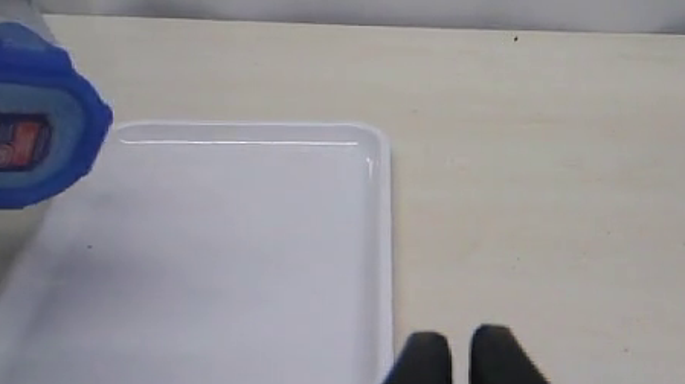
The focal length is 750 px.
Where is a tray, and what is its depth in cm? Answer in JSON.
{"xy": [203, 291], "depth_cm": 39.6}
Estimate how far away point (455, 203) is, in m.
0.476
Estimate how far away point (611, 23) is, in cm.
70.8
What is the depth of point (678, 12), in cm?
70.1
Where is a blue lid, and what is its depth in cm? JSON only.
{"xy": [16, 101], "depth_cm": 27.6}
